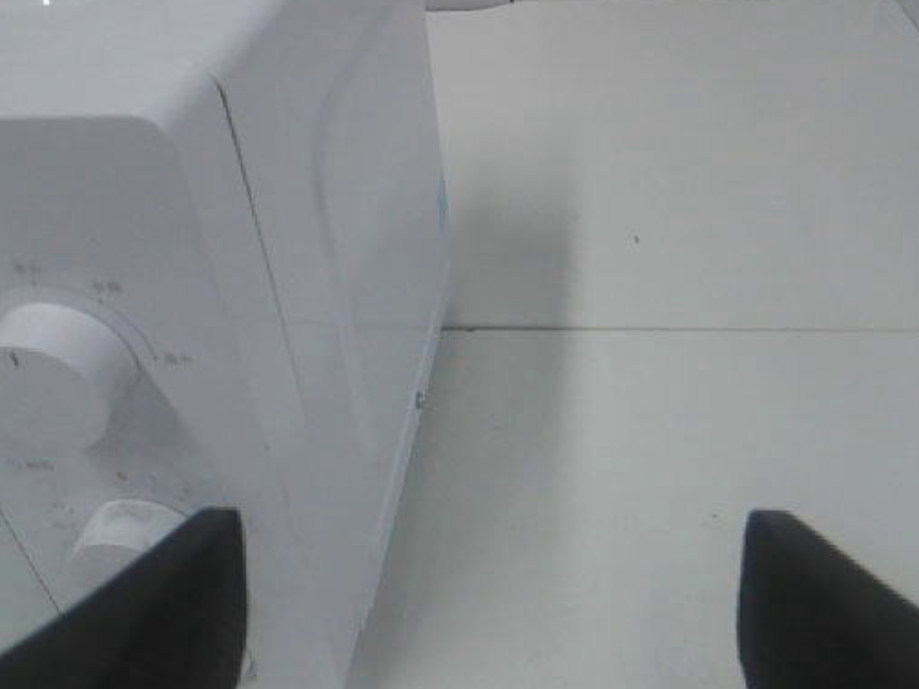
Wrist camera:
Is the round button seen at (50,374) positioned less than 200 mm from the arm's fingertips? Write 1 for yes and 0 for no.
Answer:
1
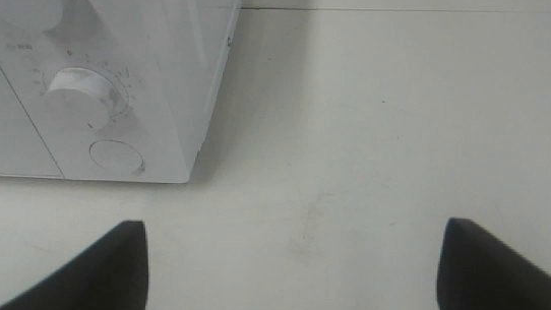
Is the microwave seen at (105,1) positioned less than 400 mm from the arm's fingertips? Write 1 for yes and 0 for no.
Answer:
1
